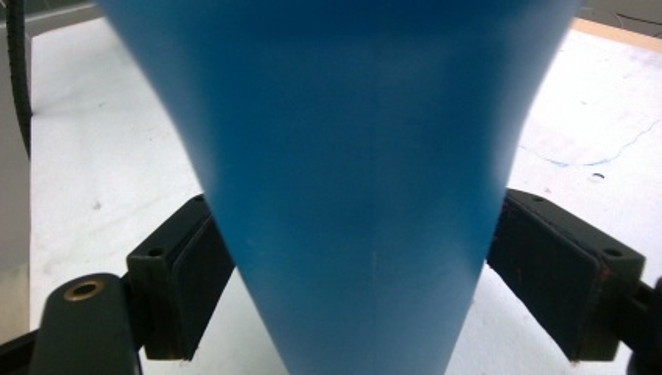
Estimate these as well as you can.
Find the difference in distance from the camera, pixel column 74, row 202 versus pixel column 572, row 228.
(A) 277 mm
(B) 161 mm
(B)
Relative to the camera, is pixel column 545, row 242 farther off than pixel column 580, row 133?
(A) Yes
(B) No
(B)
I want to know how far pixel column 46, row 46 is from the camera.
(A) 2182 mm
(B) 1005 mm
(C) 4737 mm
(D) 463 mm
(D)
